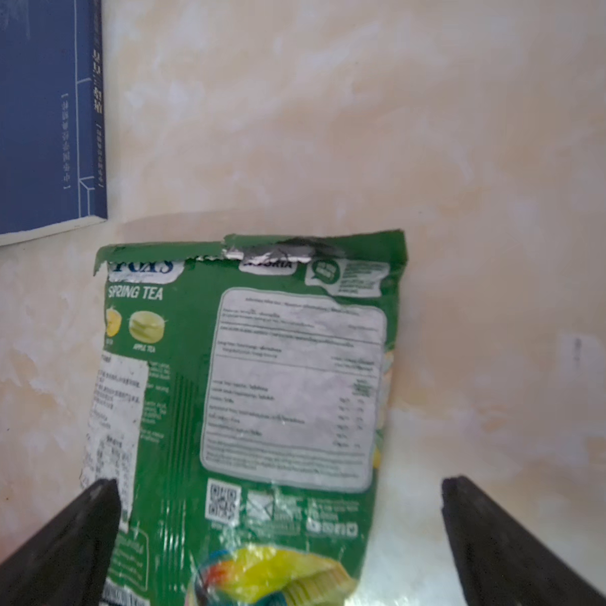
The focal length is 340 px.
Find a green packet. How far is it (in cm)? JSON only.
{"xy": [242, 396], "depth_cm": 11.4}
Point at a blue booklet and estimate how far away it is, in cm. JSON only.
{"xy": [9, 57], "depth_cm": 19.7}
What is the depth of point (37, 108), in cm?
18.8
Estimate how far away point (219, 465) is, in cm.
11.3
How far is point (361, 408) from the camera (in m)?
0.111
